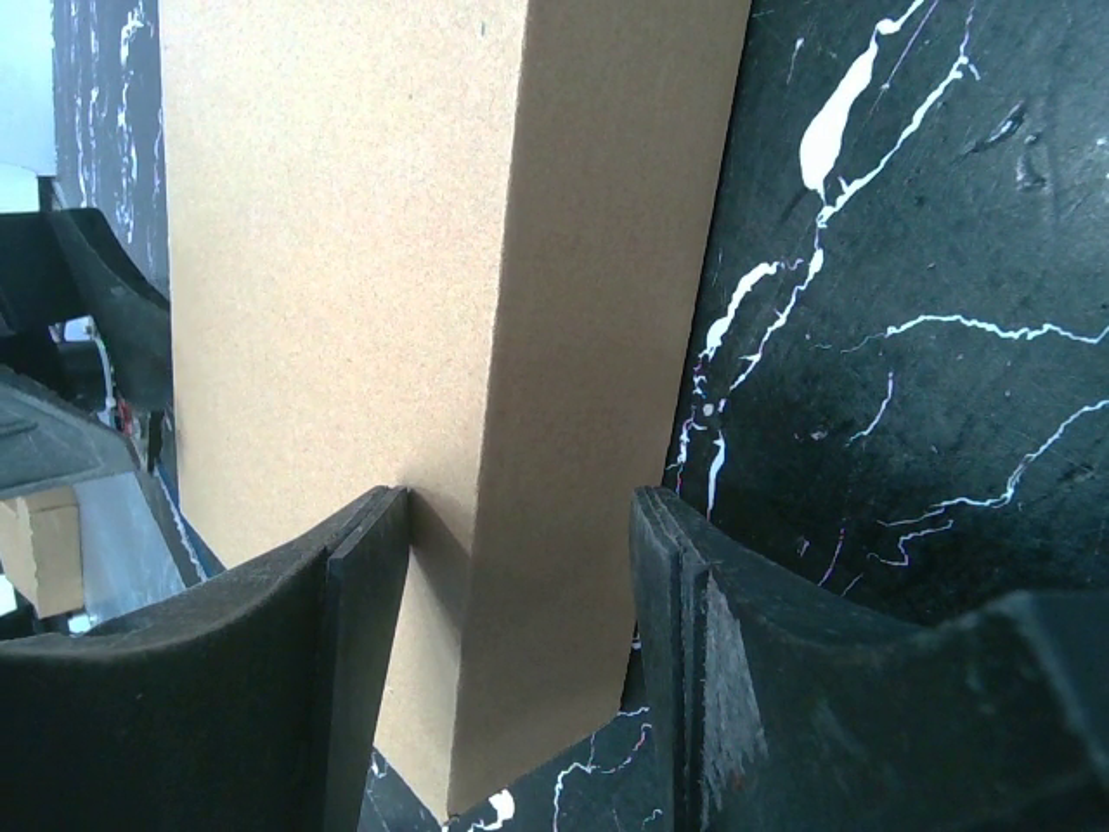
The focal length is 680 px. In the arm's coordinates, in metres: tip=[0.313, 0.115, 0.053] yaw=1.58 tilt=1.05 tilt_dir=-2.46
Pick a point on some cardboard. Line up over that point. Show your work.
Cardboard: at (441, 207)
Spot straight below the gripper: (518, 499)
Offset right in the image ≈ 0.001 m
Offset up in the image ≈ 0.060 m
Image right, in the arm's axes = (cos(yaw), sin(yaw)) = (cos(1.58), sin(1.58)) = (-0.009, 1.000)
Image up, in the arm's axes = (-sin(yaw), cos(yaw)) = (-1.000, -0.009)
Move = offset right * image right + offset up * image up = 0.001 * (-0.009, 1.000) + 0.060 * (-1.000, -0.009) = (-0.060, 0.000) m
Goal = tip + move = (0.313, 0.115) + (-0.060, 0.000) = (0.253, 0.115) m
Distance to move = sqrt((-0.060)^2 + 0.000^2) = 0.060 m
Lined up before moving (within 0.02 m)? 0.060 >= 0.02, so no
